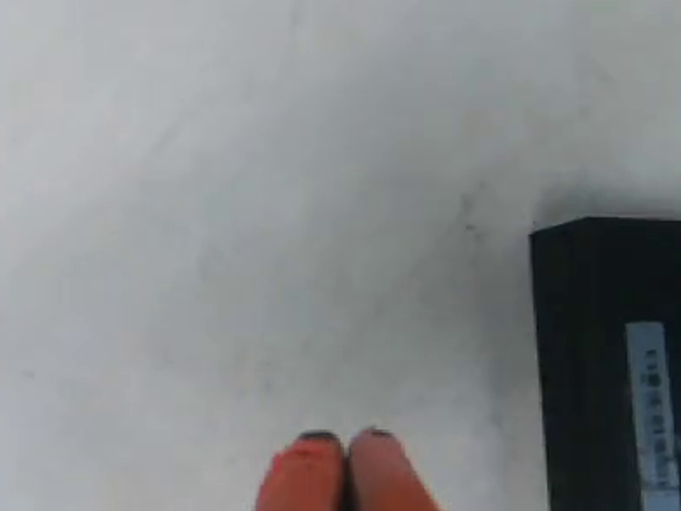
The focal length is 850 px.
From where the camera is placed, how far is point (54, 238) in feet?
0.535

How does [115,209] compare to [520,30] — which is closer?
[115,209]

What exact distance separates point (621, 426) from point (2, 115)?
0.133 meters

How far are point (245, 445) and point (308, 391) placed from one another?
16 mm

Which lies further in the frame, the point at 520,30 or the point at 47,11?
the point at 520,30

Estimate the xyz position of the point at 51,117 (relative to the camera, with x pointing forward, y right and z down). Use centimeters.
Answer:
(16.6, -5.6, -2.7)

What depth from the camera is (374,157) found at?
18.2 centimetres

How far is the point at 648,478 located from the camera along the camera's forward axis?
0.168 metres

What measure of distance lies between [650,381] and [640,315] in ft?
0.044

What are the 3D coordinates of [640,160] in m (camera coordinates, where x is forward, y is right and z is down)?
(0.204, 0.071, -0.022)

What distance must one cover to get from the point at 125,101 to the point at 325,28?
46 millimetres

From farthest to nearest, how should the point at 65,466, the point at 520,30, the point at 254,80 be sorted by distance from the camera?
the point at 520,30 > the point at 254,80 > the point at 65,466

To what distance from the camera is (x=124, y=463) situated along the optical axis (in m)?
0.162

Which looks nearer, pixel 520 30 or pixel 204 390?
pixel 204 390

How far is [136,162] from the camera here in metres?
0.170

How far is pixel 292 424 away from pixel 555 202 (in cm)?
7.8

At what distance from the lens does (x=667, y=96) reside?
209mm

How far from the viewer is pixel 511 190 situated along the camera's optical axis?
191 mm

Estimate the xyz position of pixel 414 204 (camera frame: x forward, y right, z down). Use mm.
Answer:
(183, 16, -11)

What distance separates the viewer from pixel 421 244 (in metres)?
0.182

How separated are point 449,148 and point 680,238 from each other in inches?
2.04

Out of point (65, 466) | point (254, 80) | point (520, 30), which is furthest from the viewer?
point (520, 30)

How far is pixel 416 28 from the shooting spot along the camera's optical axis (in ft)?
0.630
